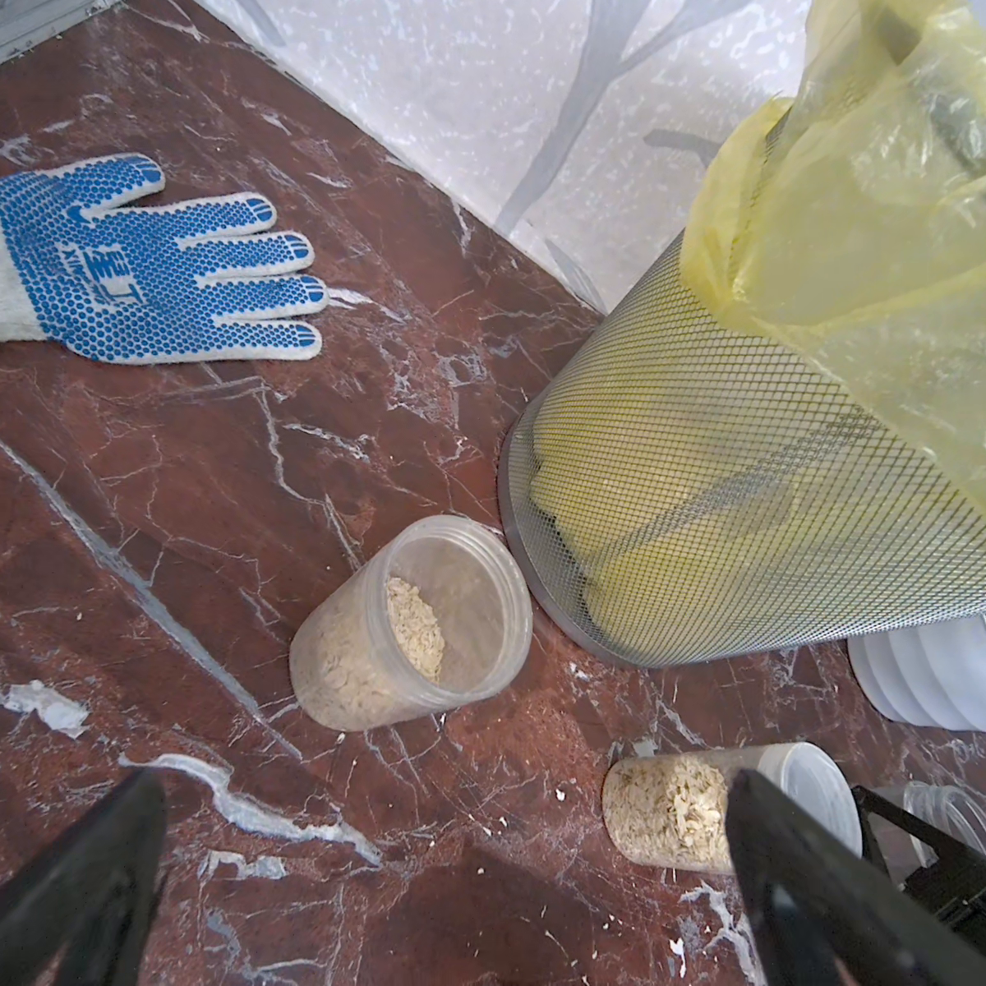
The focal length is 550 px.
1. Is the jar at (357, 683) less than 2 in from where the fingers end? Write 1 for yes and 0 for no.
0
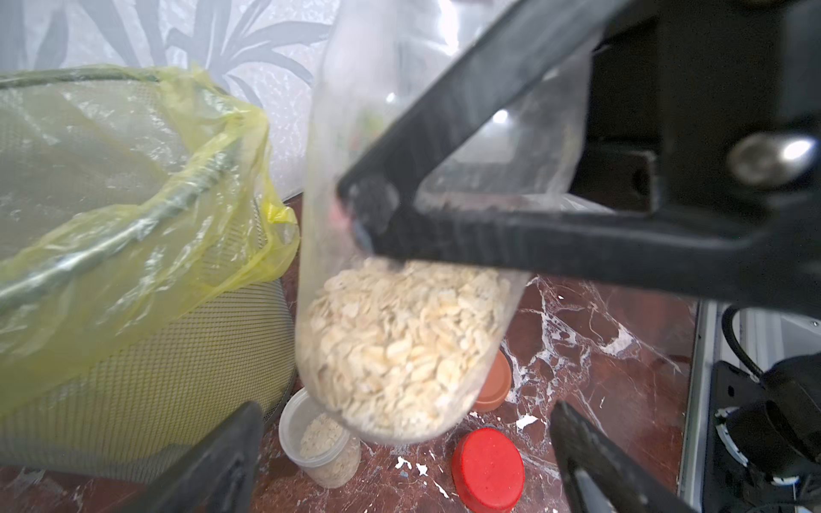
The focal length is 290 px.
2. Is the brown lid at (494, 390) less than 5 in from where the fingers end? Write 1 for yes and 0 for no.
0
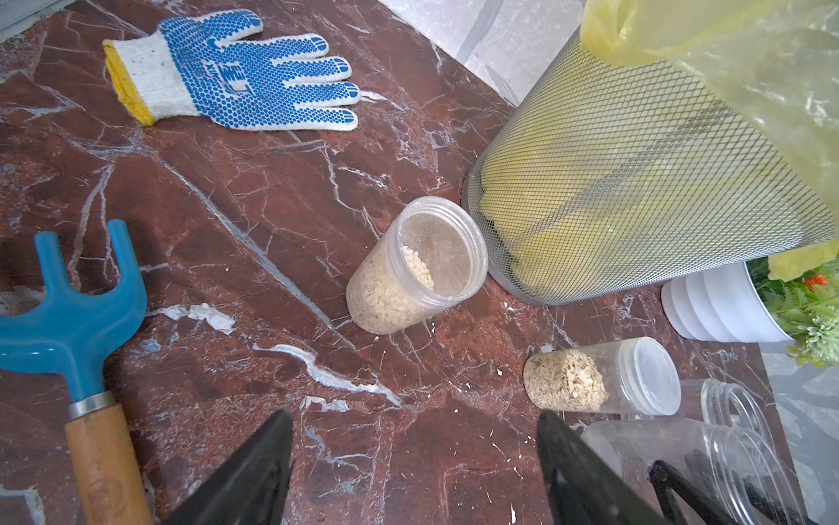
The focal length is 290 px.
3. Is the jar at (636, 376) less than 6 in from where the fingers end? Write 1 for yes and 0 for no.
0
